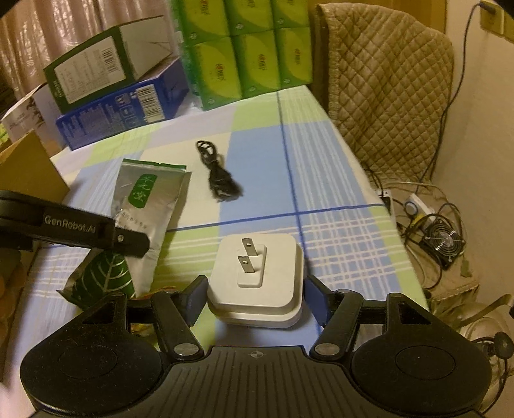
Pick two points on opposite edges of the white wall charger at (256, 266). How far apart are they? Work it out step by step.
Real span ≈ 5.6 cm
Opposite edges: (253, 325), (258, 233)
Span in pixels = √((258 - 253)² + (325 - 233)²) = 92 px
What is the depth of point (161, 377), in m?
0.046
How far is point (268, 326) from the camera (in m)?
0.131
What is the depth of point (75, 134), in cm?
39.2
